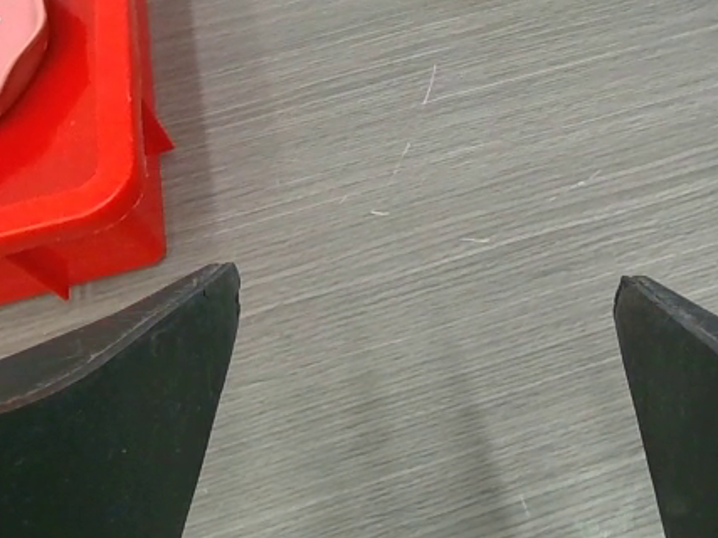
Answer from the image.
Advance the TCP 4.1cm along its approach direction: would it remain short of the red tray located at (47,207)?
Yes
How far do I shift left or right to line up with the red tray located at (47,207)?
5.3in to the left
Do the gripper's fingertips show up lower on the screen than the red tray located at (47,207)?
Yes
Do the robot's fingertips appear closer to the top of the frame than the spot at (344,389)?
Yes
